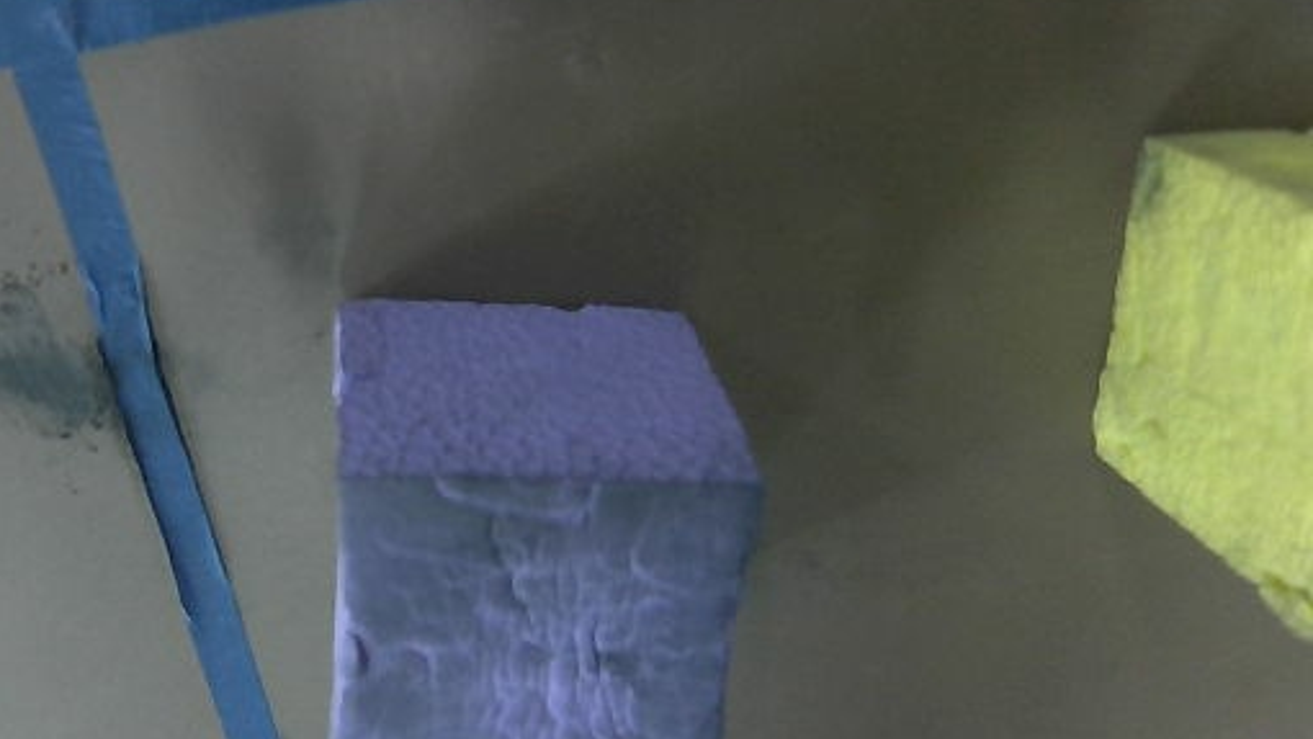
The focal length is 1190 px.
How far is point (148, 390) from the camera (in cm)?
20.5
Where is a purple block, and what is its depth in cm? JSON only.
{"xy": [529, 580], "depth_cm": 15.7}
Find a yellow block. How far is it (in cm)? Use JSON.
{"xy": [1226, 361], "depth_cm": 18.2}
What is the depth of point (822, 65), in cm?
18.9
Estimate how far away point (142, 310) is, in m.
0.198
